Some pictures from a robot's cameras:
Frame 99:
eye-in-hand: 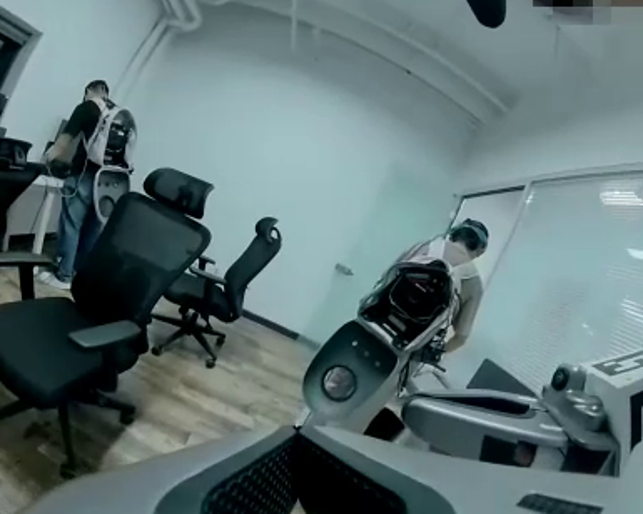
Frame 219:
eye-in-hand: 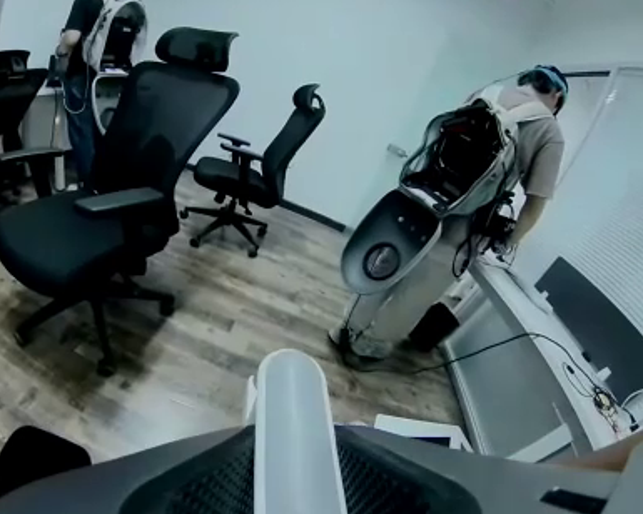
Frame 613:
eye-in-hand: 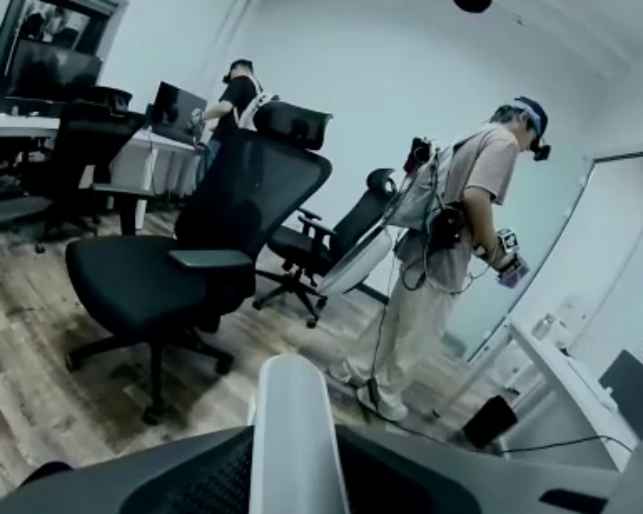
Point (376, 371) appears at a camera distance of one hundred eighteen centimetres.
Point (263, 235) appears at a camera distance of eighty-seven centimetres.
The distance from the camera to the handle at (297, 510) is six centimetres.
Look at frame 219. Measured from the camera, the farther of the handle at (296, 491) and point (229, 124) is point (229, 124).
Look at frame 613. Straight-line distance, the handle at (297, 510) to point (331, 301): two hundred seventeen centimetres.
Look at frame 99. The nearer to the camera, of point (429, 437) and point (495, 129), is point (429, 437).
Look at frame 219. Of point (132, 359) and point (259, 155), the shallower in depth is point (132, 359).
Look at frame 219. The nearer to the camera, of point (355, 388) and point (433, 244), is point (433, 244).
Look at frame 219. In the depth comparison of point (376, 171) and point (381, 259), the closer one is point (381, 259).
